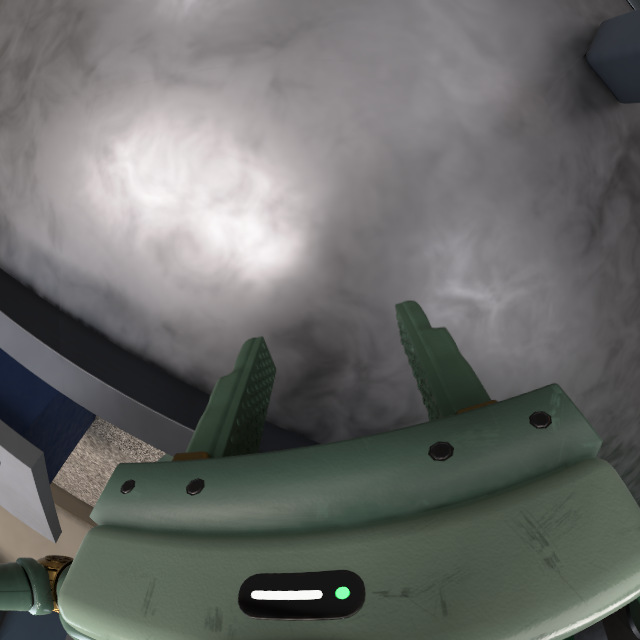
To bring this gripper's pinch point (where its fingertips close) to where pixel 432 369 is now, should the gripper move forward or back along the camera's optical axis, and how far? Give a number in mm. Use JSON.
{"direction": "back", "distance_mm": 56}

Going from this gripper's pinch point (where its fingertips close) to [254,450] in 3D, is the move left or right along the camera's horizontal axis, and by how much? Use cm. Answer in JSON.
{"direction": "left", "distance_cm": 2.9}

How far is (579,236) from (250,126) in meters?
0.336

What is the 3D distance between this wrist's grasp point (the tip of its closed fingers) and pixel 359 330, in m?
0.166

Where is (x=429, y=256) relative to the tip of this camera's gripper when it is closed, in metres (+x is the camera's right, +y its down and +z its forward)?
(0.092, -0.065, 0.130)

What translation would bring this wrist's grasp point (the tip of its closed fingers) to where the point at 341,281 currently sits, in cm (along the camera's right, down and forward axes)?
(1.3, -4.3, 14.2)

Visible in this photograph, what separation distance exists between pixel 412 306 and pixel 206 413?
0.091 meters

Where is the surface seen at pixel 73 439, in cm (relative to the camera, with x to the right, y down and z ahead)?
(-128.6, 62.3, 131.8)

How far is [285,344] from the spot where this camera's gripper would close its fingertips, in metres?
0.177

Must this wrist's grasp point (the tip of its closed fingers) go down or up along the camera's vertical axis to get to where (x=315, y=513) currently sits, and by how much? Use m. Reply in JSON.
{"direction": "down", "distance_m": 0.024}

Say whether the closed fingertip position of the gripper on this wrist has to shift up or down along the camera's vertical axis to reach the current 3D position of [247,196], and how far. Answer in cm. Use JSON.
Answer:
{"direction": "up", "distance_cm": 11.3}

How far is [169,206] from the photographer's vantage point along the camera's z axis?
0.265 metres

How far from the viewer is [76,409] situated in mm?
1257

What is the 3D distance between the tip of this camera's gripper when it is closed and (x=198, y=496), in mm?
103

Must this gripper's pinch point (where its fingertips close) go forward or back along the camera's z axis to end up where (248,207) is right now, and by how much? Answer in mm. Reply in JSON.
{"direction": "forward", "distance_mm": 114}

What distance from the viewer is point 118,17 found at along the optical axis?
0.581 ft

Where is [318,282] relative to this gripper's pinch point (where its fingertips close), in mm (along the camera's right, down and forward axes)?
(-7, -42, 143)

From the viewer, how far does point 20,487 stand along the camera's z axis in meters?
0.735

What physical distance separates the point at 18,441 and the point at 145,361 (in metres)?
0.897

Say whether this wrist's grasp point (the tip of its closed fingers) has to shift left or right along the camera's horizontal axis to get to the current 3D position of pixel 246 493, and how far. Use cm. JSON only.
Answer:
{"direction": "left", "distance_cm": 2.0}
